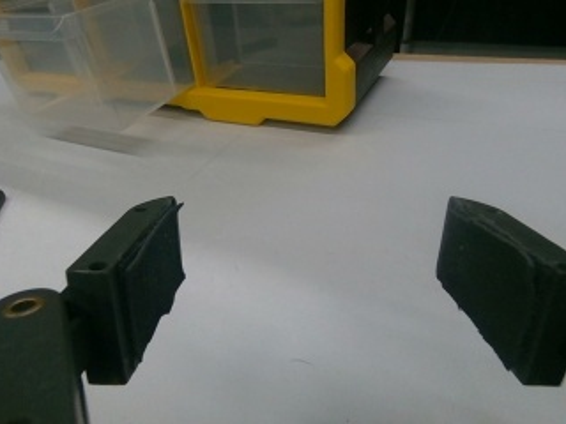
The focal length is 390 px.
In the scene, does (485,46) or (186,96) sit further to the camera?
(485,46)

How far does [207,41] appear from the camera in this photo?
0.308 meters

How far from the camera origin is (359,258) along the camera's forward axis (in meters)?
0.191

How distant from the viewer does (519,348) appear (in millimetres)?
75

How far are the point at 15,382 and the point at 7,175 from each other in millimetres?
297

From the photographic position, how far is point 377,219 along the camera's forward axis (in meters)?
0.214

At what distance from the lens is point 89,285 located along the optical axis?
0.219 feet

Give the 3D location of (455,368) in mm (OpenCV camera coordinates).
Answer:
(64, 58, 143)

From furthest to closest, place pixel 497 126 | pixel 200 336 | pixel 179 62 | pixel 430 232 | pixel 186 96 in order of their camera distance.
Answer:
pixel 186 96, pixel 179 62, pixel 497 126, pixel 430 232, pixel 200 336

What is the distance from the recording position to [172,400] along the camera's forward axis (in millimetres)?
141

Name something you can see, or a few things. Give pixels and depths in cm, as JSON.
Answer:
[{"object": "yellow organizer", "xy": [267, 62], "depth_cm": 29.7}, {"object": "pulled-out drawer", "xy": [82, 62], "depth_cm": 24.4}]

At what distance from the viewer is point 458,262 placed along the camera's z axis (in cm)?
9.3

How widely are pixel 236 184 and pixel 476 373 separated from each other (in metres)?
0.171

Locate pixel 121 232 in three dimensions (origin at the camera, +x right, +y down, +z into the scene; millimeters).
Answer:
(-34, 4, 80)

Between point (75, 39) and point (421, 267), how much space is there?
0.240 m

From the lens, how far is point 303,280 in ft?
0.602

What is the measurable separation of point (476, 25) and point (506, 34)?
3.88 inches
